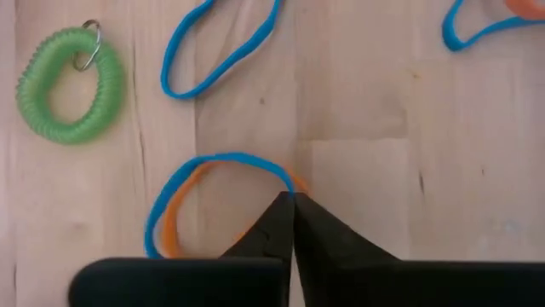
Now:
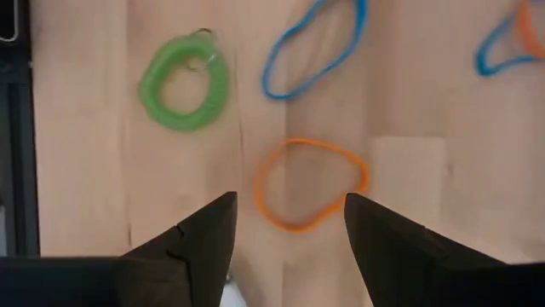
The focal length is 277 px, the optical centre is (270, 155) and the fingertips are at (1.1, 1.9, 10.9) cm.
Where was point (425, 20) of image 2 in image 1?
out of view
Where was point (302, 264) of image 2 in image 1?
out of view
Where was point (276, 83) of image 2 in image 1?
[181, 79]
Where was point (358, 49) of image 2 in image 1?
[283, 25]
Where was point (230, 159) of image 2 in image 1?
[130, 178]
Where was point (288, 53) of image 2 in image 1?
[195, 41]
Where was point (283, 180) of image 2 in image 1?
[196, 203]
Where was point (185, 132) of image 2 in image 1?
[76, 146]
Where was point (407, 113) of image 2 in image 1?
[352, 106]
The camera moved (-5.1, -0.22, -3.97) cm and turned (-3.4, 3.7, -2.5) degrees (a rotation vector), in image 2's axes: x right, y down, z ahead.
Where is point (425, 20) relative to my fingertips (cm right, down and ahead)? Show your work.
Same point in image 1: out of view, so can't triangulate
Depth ~ 15.8 cm
Right of the camera = (x - centre x) * depth / focal length = (425 - 270) * 15.8 / 277 = 8.8 cm
Down from the camera = (y - centre y) * depth / focal length = (20 - 155) * 15.8 / 277 = -7.7 cm
From the fingertips = (right, down, depth) - fingertips = (8.8, -7.7, 15.8) - (1.1, 1.9, 10.9) = (7.7, -9.6, 4.9) cm
If I closed now, would that point be between the fingertips? no
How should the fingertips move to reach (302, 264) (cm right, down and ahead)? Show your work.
Same point in image 1: out of view, so can't triangulate
Depth ~ 16.9 cm
Right of the camera = (x - centre x) * depth / focal length = (302 - 270) * 16.9 / 277 = 2.0 cm
Down from the camera = (y - centre y) * depth / focal length = (264 - 155) * 16.9 / 277 = 6.7 cm
From the fingertips = (right, down, depth) - fingertips = (2.0, 6.7, 16.9) - (1.1, 1.9, 10.9) = (0.9, 4.8, 6.0) cm
If I closed now, would that point be between the fingertips? no
